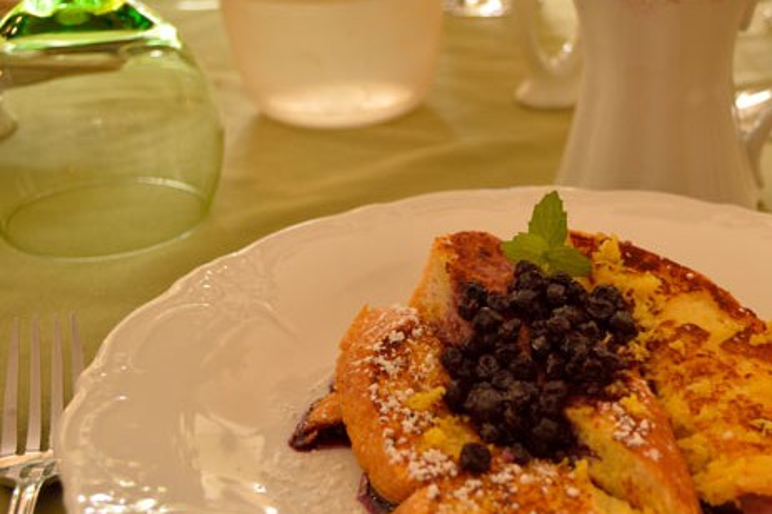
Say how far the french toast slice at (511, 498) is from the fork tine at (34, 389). ~15.0 cm
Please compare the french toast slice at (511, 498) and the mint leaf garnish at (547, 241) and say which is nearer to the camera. the french toast slice
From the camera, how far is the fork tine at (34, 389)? ~42.9 cm
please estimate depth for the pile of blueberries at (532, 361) ~40.4 cm
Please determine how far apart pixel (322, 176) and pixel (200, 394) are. ~19.7 cm
